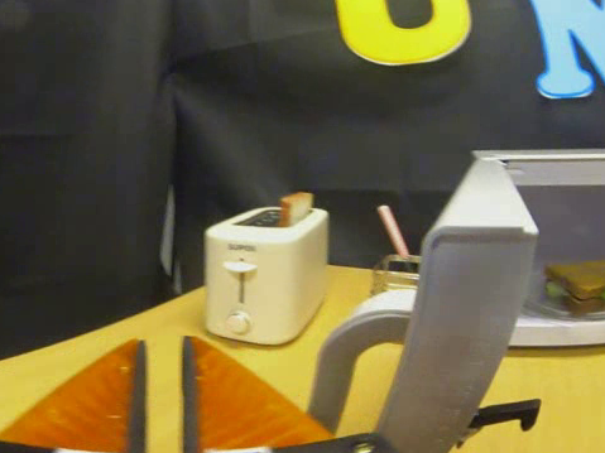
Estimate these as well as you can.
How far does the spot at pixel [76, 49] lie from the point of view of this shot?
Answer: Looks like 71.5 cm.
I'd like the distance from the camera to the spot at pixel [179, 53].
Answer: I'd estimate 93.1 cm.
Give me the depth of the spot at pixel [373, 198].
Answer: It's roughly 81.1 cm from the lens.
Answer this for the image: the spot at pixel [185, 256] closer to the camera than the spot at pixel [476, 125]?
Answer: no
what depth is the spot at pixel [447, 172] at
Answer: I'd say 73.1 cm.
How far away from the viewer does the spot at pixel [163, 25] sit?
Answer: Depth: 89.8 cm.
